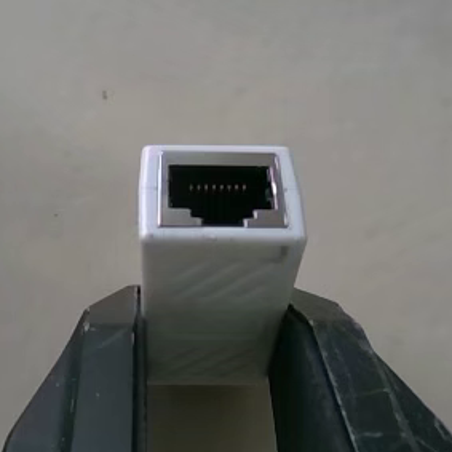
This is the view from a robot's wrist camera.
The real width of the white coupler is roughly 1.9 centimetres.
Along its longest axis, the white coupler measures 3.5 centimetres.
